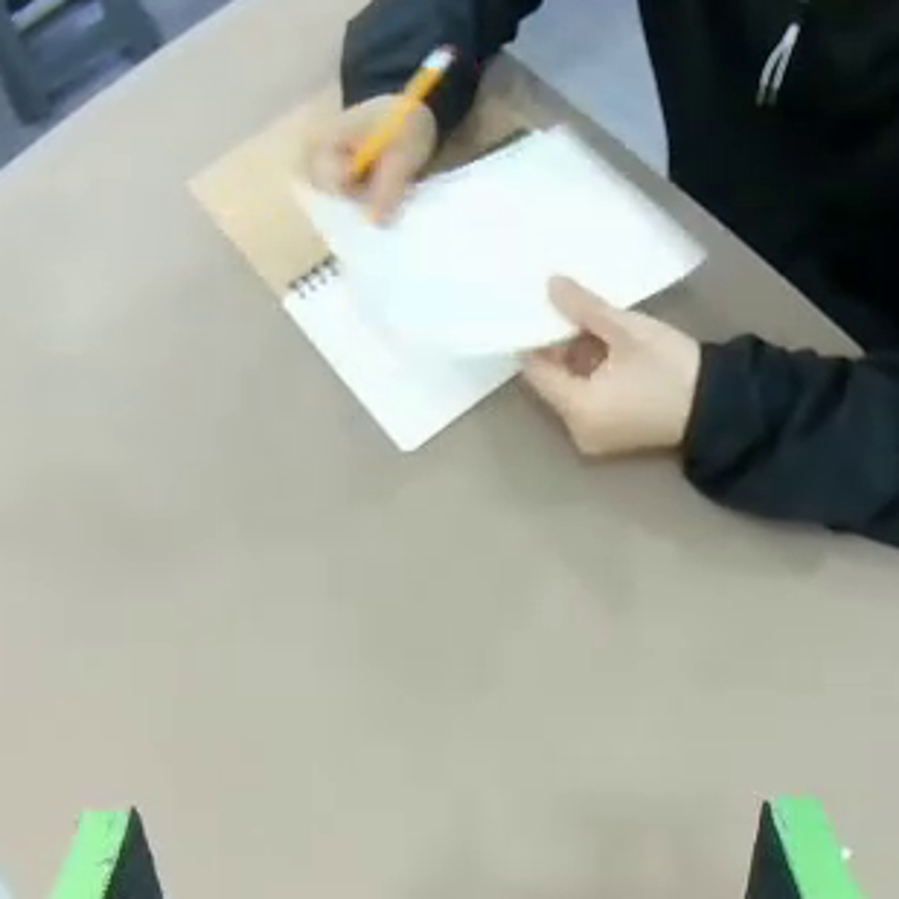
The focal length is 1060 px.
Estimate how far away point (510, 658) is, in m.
0.570
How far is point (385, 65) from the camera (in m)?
0.622
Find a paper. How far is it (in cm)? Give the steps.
Location: (449, 277)
Edges: (351, 284), (660, 212)
Apparent size = √((660 − 351)² + (284 − 212)²) = 317 px
Real size ≈ 20.0 cm
Depth = focal length × real size ÷ apparent size = 1060 × 20.0 ÷ 317 = 66.9 cm
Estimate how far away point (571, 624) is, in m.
0.573
